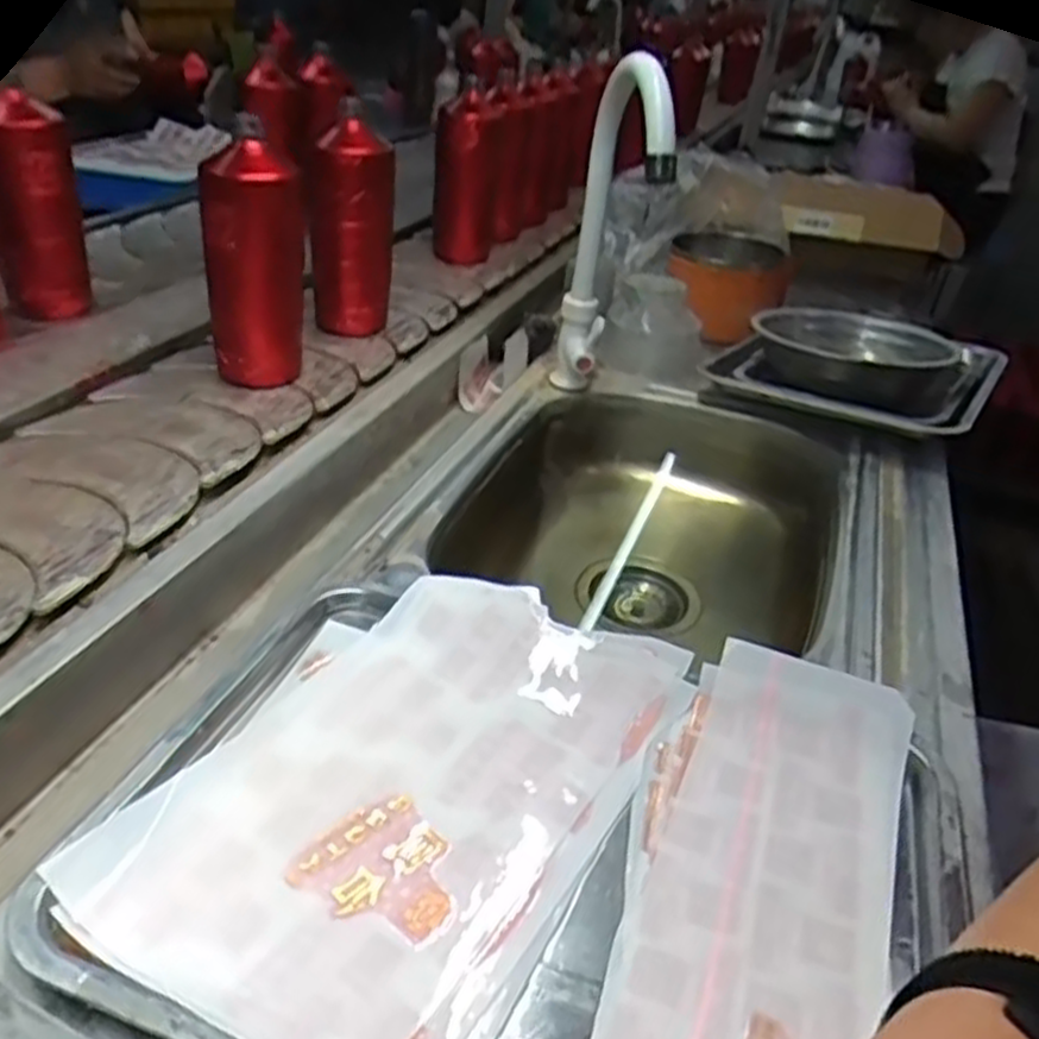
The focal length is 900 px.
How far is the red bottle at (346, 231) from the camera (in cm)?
85.3
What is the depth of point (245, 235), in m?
0.713
